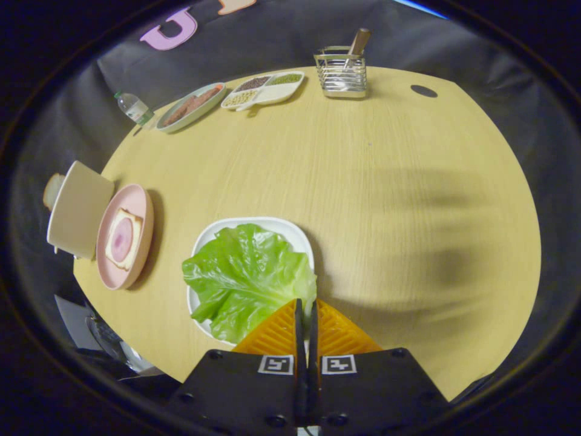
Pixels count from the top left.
Operator: How far is pixel <422, 243> from where the picture was taken?
A: 6.3 inches
B: 10.7 inches
Robot: A: 6.3 inches
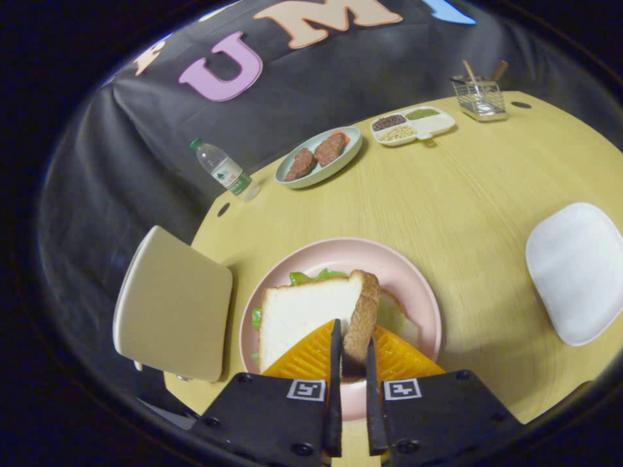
Operator: How far is pixel <335, 219> from where the picture was taken?
A: 11.5 inches
B: 7.3 inches
Robot: A: 11.5 inches
